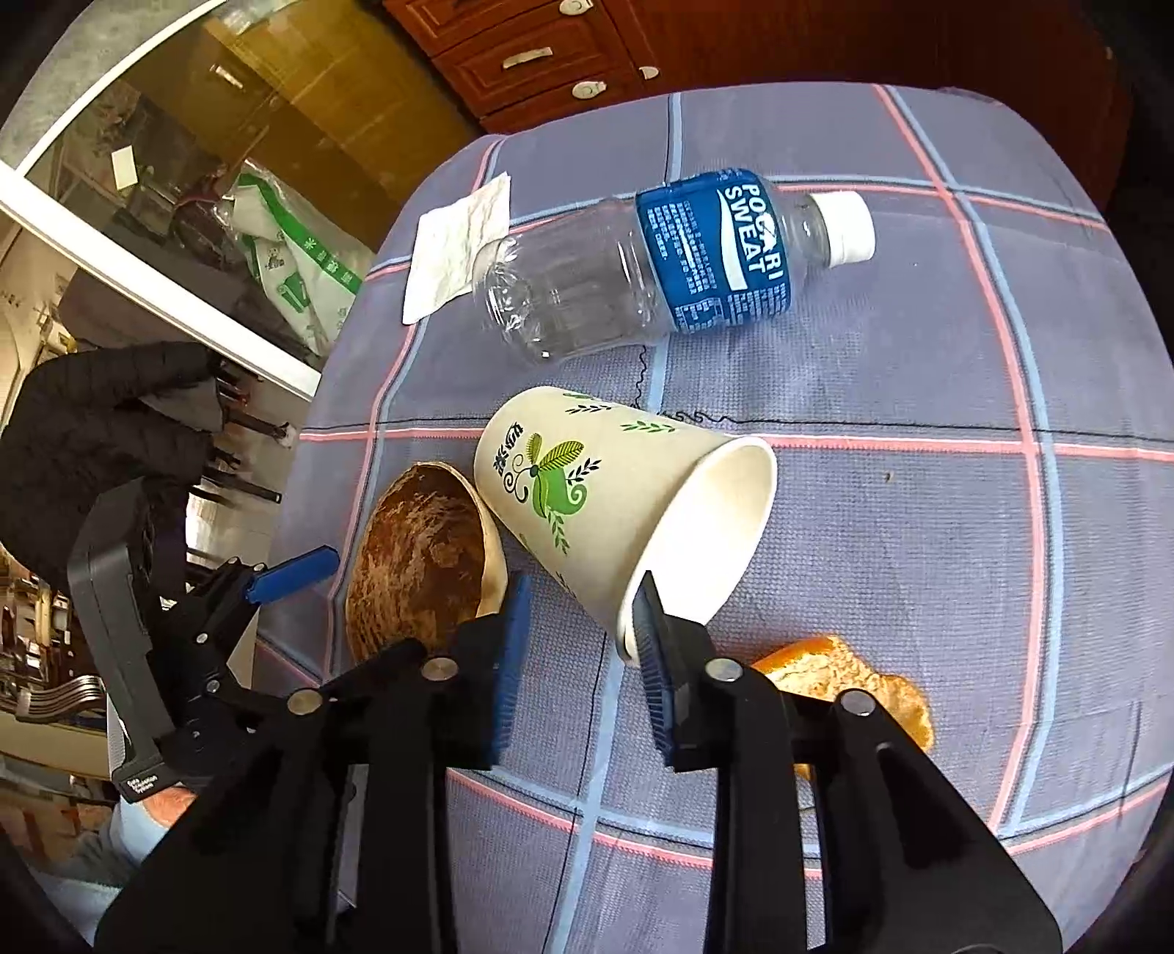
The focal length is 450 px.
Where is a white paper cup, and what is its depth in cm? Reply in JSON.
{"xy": [609, 492], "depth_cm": 11.7}
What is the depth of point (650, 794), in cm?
13.7
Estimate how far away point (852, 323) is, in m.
0.160
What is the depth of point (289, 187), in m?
0.599
